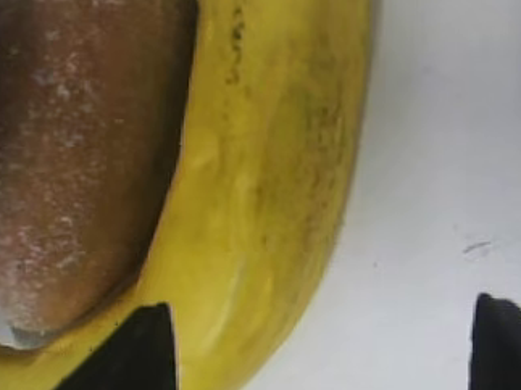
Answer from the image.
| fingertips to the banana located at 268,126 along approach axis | 5.2 centimeters. |
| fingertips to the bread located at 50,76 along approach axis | 4.9 centimeters. |
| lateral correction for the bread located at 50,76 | Left. |
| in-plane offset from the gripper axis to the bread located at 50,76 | 5.1 centimeters to the left, 3.1 centimeters up. |
